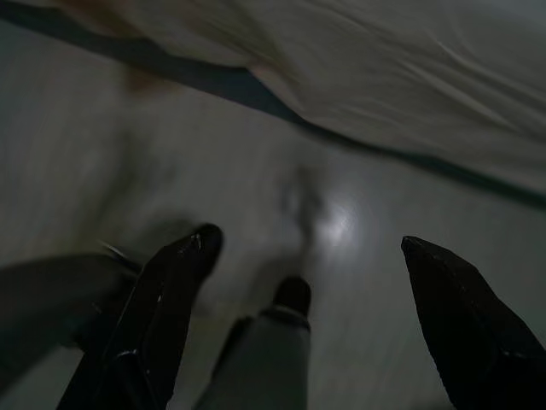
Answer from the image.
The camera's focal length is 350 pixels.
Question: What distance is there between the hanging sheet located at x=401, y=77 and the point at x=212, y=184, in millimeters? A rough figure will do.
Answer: 437

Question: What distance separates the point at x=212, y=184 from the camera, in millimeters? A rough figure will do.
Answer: 656

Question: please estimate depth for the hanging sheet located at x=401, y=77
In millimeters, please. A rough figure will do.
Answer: 287

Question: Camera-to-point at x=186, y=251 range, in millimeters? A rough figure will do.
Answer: 99

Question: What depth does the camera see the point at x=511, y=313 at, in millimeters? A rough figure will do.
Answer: 74

